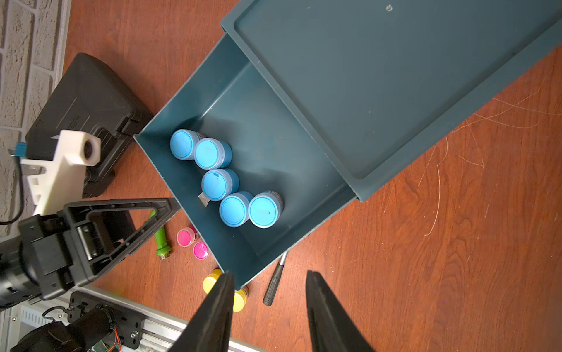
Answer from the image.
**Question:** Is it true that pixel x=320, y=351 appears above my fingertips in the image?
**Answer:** no

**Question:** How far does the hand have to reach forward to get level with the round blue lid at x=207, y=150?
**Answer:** about 17.9 cm

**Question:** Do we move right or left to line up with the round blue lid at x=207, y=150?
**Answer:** left

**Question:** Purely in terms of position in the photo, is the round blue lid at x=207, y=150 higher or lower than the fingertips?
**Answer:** higher

